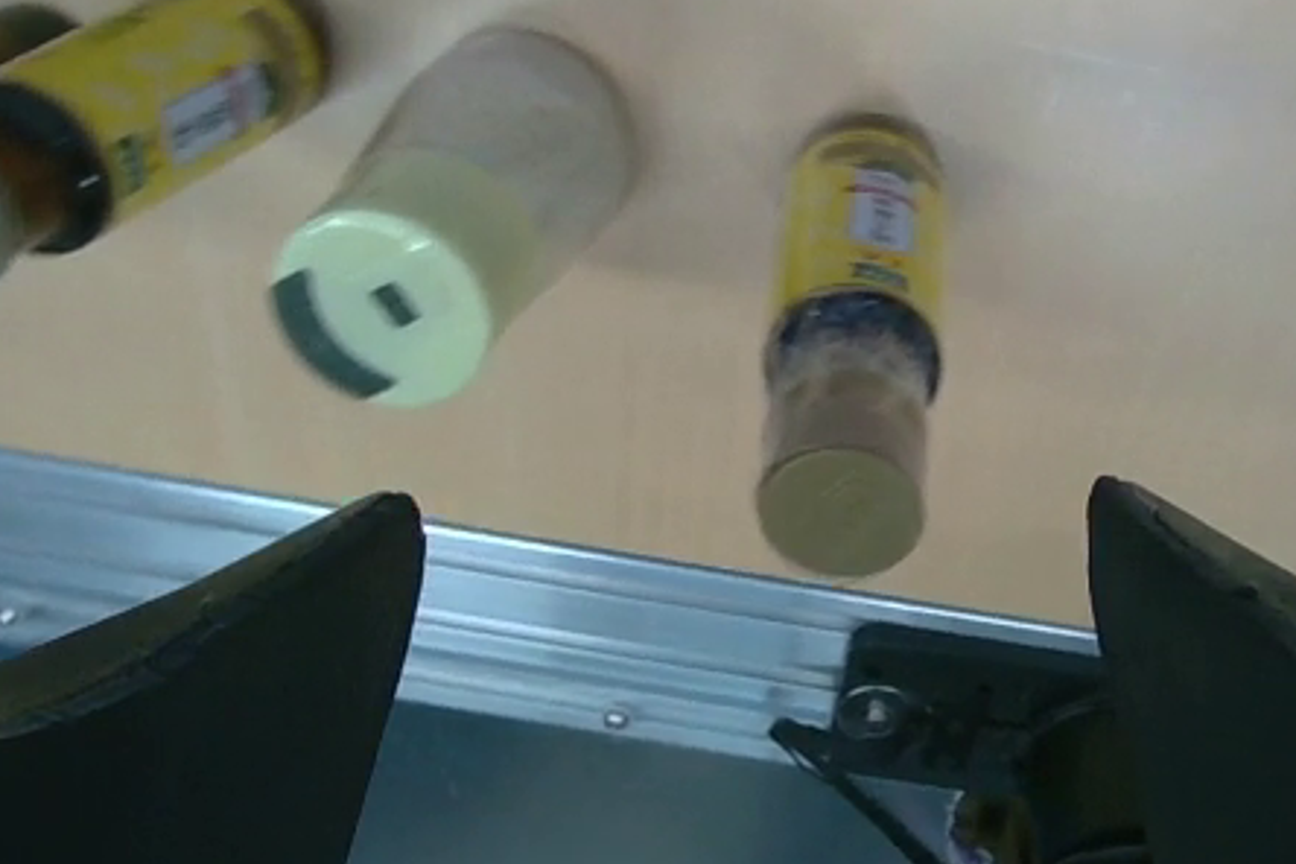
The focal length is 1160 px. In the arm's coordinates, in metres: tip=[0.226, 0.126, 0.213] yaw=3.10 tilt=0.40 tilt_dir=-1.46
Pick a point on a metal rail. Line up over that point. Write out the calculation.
Metal rail: pixel (582, 623)
Spot straight below the gripper: (812, 141)
Offset right in the image ~ -0.086 m
Offset up in the image ~ -0.192 m
Image right, in the arm's axes = (cos(yaw), sin(yaw)) = (cos(3.10), sin(3.10)) = (-0.999, 0.042)
Image up, in the arm's axes = (-sin(yaw), cos(yaw)) = (-0.042, -0.999)
Move = offset right * image right + offset up * image up = -0.086 * (-0.999, 0.042) + (-0.192) * (-0.042, -0.999) = (0.094, 0.188) m
Goal = tip + move = (0.226, 0.126) + (0.094, 0.188) = (0.320, 0.314) m
Length of the move = sqrt(0.094**2 + 0.188**2) = 0.210 m
Lined up to begin with (within 0.02 m)? 0.210 >= 0.02, so no
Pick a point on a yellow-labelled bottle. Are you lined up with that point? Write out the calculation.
Yellow-labelled bottle: pixel (853, 342)
Spot straight below the gripper: (812, 141)
Offset right in the image ~ 0.012 m
Offset up in the image ~ -0.011 m
Image right, in the arm's axes = (cos(yaw), sin(yaw)) = (cos(3.10), sin(3.10)) = (-0.999, 0.042)
Image up, in the arm's axes = (-sin(yaw), cos(yaw)) = (-0.042, -0.999)
Move = offset right * image right + offset up * image up = 0.012 * (-0.999, 0.042) + (-0.011) * (-0.042, -0.999) = (-0.012, 0.011) m
Goal = tip + move = (0.226, 0.126) + (-0.012, 0.011) = (0.214, 0.137) m
Length of the move = sqrt((-0.012)**2 + 0.011**2) = 0.016 m
Lined up (within 0.02 m)? 0.016 < 0.02, so yes
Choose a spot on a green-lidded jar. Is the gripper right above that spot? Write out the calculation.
Green-lidded jar: pixel (436, 240)
Spot straight below the gripper: (812, 141)
Offset right in the image ~ -0.070 m
Offset up in the image ~ 0.004 m
Image right, in the arm's axes = (cos(yaw), sin(yaw)) = (cos(3.10), sin(3.10)) = (-0.999, 0.042)
Image up, in the arm's axes = (-sin(yaw), cos(yaw)) = (-0.042, -0.999)
Move = offset right * image right + offset up * image up = -0.070 * (-0.999, 0.042) + 0.004 * (-0.042, -0.999) = (0.070, -0.007) m
Goal = tip + move = (0.226, 0.126) + (0.070, -0.007) = (0.296, 0.119) m
Length of the move = sqrt(0.070**2 + (-0.007)**2) = 0.070 m
Lined up (within 0.02 m)? 0.070 >= 0.02, so no
